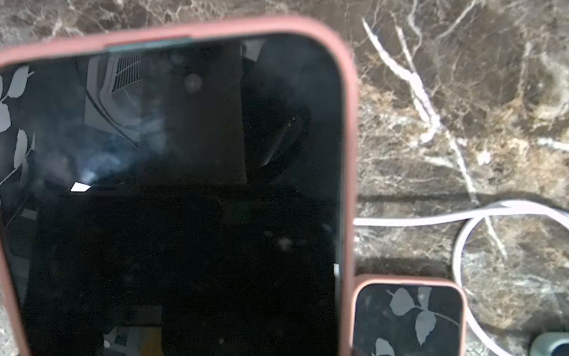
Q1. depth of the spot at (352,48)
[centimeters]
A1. 23.5

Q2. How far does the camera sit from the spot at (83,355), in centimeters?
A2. 7.5

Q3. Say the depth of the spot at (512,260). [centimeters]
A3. 27.9

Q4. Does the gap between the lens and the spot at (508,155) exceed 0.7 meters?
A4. no

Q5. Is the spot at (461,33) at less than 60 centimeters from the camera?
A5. yes

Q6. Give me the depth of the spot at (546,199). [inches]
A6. 11.3

